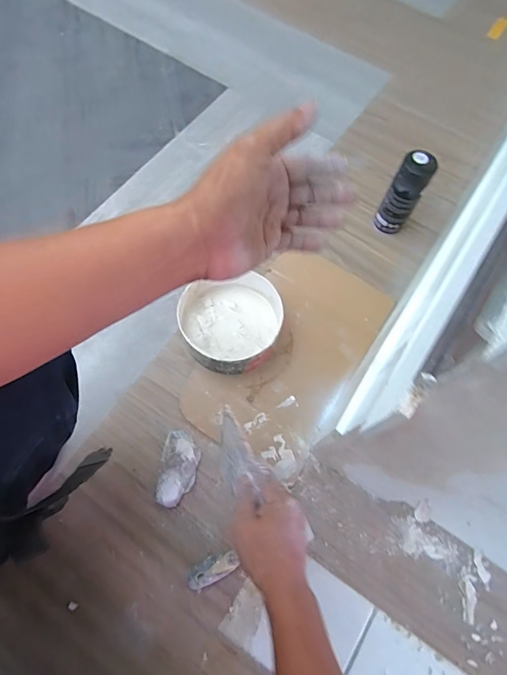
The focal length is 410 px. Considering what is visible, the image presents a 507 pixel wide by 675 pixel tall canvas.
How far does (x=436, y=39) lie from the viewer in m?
1.10

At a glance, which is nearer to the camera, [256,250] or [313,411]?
[256,250]

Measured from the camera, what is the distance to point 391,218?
80.5cm

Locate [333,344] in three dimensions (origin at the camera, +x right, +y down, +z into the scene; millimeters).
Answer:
(145, 13, 747)

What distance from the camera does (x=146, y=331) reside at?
0.75 meters

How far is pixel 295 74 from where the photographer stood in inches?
42.48

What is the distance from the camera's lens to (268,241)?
0.34 meters

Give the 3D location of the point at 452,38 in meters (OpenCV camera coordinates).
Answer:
(0.536, -0.807, 1.105)

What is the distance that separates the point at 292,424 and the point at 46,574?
0.42 metres

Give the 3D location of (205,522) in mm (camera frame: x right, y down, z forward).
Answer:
(-74, 288, 638)

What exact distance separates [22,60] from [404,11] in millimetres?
985

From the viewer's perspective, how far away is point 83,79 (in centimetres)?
94.6

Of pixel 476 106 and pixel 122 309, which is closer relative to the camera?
pixel 122 309

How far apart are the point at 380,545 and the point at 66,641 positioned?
0.47m

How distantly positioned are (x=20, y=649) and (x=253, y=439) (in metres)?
0.42

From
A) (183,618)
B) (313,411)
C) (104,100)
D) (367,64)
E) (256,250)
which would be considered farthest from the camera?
(367,64)

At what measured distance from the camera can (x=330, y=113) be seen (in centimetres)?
105.9

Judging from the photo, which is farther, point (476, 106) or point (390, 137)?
point (476, 106)

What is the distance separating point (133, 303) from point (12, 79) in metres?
0.97

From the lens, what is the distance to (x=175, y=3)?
3.678 feet

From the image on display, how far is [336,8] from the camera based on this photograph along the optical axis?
1.15m

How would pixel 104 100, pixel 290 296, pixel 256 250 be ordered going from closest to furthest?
pixel 256 250, pixel 290 296, pixel 104 100

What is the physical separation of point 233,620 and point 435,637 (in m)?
0.29
